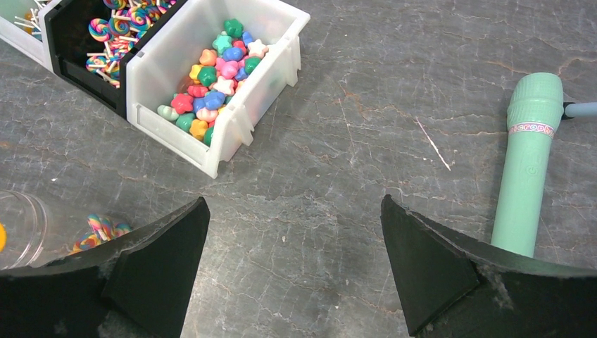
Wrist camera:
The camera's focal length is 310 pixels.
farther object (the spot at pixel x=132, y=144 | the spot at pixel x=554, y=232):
the spot at pixel x=132, y=144
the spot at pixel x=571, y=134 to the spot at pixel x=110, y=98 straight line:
50.0 centimetres
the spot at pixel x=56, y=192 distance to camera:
33.3 centimetres
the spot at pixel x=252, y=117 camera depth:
31.9 centimetres
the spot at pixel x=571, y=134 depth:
32.2 centimetres
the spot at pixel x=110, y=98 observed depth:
33.3 centimetres
